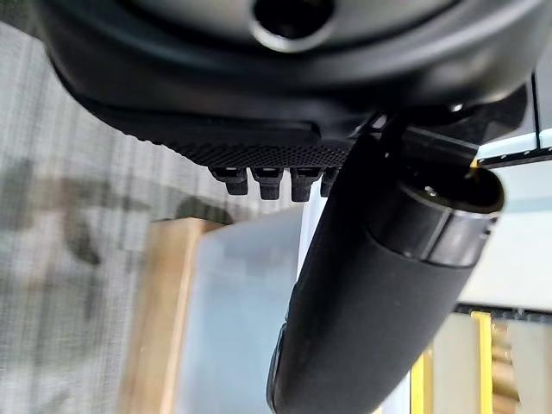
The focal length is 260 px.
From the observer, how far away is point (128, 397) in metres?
0.483

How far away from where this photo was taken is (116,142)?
53.9 cm

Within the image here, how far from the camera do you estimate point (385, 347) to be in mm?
61

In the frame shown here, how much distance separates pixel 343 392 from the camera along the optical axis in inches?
2.78

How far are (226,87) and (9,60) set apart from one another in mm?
625

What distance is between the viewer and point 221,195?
0.736 meters

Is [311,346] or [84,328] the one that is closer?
[311,346]

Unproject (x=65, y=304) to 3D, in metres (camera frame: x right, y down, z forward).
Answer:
(-0.404, 0.156, 0.474)

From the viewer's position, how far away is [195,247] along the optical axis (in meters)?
0.461

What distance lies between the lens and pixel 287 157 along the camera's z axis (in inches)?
3.18

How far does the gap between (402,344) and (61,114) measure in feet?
2.099

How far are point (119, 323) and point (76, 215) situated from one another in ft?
0.759

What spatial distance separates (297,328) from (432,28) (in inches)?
2.62

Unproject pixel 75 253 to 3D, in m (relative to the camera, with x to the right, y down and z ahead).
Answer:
(-0.395, 0.064, 0.487)

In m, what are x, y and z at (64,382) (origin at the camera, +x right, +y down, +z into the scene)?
(-0.404, 0.296, 0.469)

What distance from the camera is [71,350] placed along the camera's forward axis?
479mm

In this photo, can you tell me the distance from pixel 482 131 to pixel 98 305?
643 mm

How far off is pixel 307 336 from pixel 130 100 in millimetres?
66

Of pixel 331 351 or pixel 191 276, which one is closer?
pixel 331 351

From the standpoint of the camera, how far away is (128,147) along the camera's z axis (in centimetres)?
55.7

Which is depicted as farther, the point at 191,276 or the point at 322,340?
the point at 191,276
